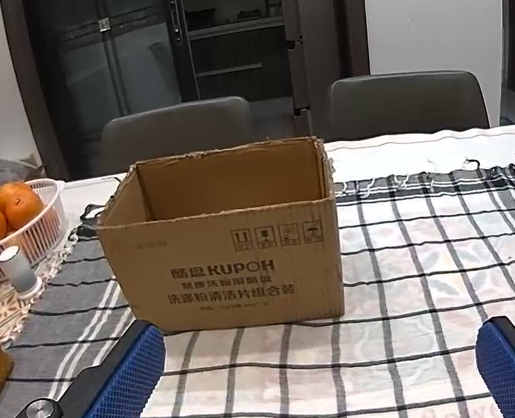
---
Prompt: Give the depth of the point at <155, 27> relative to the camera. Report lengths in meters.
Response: About 1.601 m.

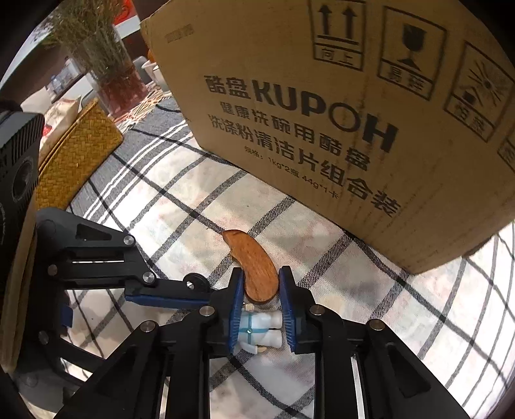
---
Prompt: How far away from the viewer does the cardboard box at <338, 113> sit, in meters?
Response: About 0.061 m.

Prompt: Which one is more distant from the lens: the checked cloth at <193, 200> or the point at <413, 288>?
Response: The checked cloth at <193, 200>.

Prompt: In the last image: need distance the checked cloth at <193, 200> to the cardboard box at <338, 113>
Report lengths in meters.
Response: About 0.142 m.

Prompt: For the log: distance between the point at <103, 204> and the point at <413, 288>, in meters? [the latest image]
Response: About 0.336 m.

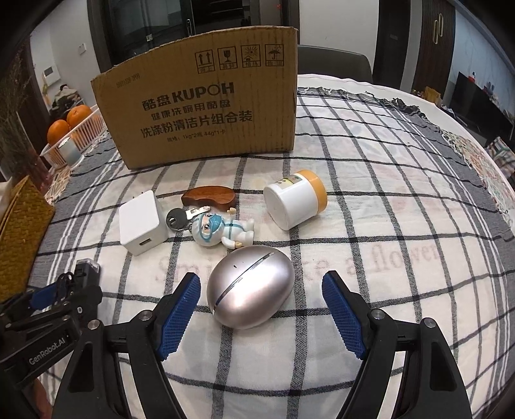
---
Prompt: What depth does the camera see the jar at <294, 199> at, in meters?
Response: About 0.143 m.

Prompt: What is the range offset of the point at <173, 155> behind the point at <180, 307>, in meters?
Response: About 0.140 m.

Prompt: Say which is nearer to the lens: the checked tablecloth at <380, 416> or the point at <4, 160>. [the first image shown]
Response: The checked tablecloth at <380, 416>.

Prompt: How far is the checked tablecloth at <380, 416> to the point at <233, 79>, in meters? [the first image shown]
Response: About 3.468 m.

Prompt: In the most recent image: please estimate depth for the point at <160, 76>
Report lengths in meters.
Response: About 0.138 m.

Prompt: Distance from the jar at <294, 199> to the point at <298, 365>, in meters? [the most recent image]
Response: About 0.118 m.

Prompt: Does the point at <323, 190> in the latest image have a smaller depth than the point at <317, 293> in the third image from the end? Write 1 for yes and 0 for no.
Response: 1

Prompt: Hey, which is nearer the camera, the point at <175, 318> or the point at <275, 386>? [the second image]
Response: The point at <275, 386>.

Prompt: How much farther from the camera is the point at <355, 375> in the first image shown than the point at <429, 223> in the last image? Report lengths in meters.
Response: 0.193 m.

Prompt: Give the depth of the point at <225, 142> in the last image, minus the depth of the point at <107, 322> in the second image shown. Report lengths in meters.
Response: 0.085 m.

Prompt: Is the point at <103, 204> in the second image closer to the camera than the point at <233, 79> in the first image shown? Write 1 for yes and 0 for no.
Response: 1

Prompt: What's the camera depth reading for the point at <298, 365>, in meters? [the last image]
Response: About 0.106 m.

